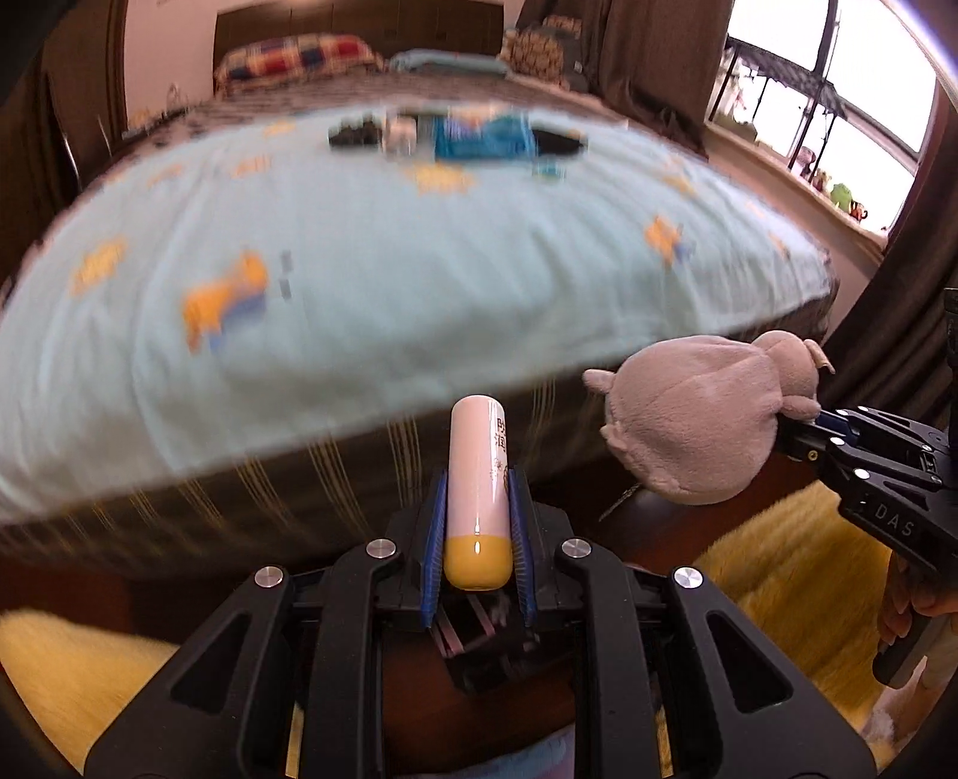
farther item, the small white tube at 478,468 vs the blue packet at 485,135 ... blue packet
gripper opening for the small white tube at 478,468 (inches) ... 0.7
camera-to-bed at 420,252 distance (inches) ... 7.3
